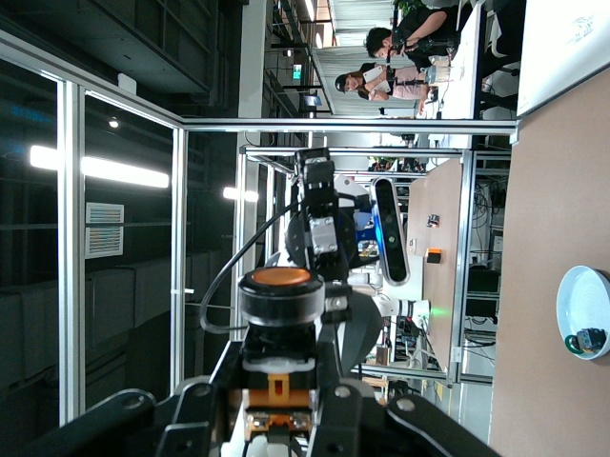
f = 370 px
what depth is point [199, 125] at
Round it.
1.34 m
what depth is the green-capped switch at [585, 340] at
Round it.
0.71 m
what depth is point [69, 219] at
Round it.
0.89 m
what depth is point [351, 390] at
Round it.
0.12 m
